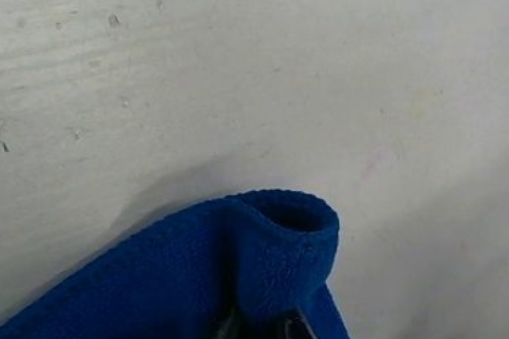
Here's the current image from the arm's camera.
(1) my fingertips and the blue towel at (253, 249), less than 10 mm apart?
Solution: nope
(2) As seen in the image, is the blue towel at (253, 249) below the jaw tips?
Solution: nope
